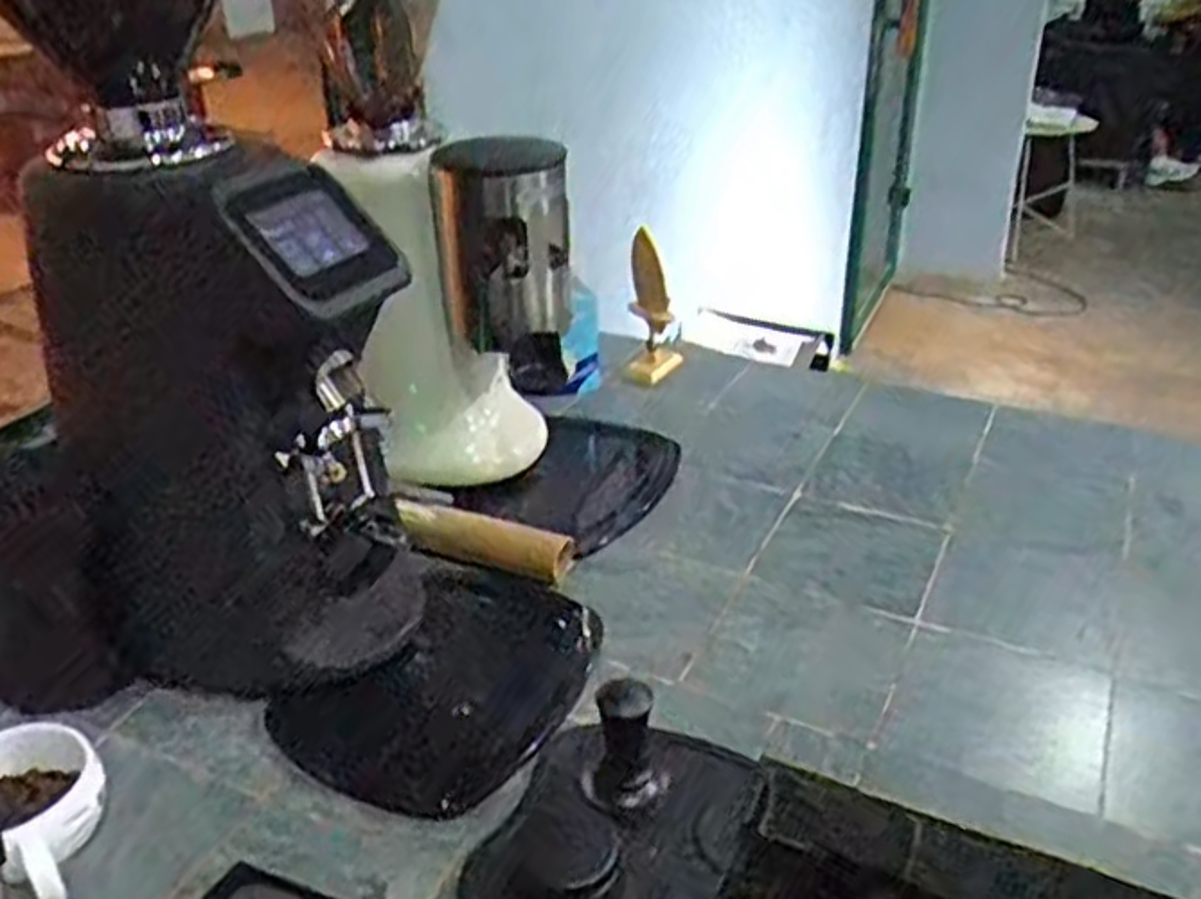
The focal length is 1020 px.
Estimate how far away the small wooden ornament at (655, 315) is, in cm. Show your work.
Edges: (646, 227), (642, 385)
True size ~ 18.7 cm
Apparent size = sqrt((646 - 642)**2 + (385 - 227)**2) = 158 px
Depth = focal length * true size / apparent size = 1020 * 18.7 / 158 = 120.7 cm
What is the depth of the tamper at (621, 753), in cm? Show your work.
Edges: (608, 680), (632, 811)
True size ~ 8.8 cm
Apparent size = sqrt((632 - 608)**2 + (811 - 680)**2) = 133 px
Depth = focal length * true size / apparent size = 1020 * 8.8 / 133 = 67.5 cm
